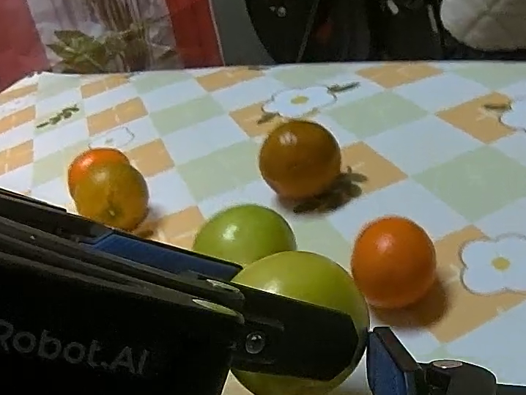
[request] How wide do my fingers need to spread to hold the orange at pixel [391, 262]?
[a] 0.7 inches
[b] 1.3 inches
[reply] [b]
